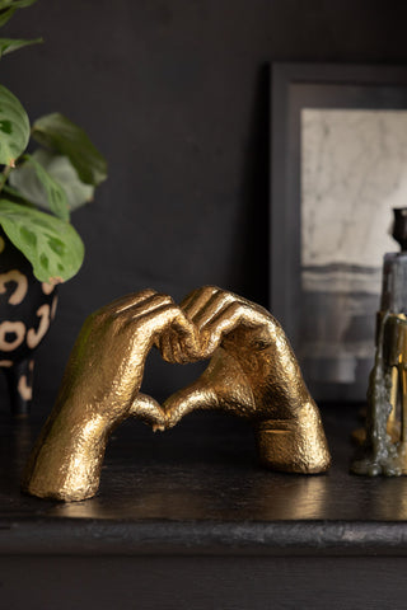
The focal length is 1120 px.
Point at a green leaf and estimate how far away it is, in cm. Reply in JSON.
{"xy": [57, 174], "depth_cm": 109.2}
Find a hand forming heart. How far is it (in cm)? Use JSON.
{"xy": [182, 339], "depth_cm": 77.5}
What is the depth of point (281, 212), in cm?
111.4
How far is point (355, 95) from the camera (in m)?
1.128
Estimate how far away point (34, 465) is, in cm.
75.7
